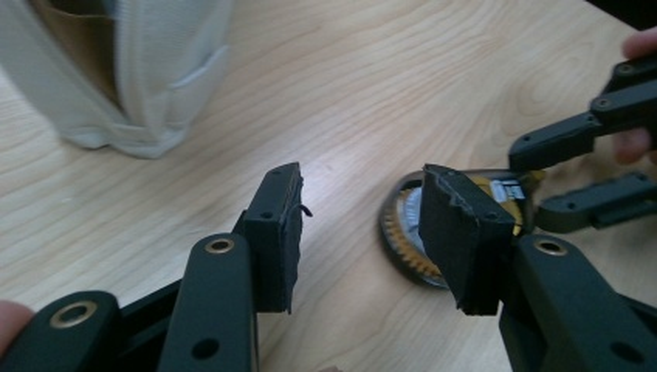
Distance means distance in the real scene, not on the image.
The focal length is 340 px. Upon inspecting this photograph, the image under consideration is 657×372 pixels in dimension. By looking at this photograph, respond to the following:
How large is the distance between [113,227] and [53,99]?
0.045 m

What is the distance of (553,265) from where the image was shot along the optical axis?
0.063 meters

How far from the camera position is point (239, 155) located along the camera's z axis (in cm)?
14.4

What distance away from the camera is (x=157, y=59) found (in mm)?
93

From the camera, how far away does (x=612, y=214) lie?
0.451 ft

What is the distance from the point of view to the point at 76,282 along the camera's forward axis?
0.104 m

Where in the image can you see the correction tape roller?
(411, 233)

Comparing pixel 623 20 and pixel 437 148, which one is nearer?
pixel 437 148

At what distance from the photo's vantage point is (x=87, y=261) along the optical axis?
108mm

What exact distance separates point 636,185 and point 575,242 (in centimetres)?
4.4

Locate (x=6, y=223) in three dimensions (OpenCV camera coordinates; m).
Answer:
(-0.104, 0.012, 0.108)

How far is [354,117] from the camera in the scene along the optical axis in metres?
0.175

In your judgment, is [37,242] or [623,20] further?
[623,20]

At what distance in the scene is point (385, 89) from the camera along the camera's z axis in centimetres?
19.5

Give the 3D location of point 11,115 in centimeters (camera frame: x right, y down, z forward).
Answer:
(-12.3, -2.7, 12.9)

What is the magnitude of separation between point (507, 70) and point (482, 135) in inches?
3.30

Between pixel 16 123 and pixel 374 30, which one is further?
pixel 374 30

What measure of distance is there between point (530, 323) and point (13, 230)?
0.485 feet
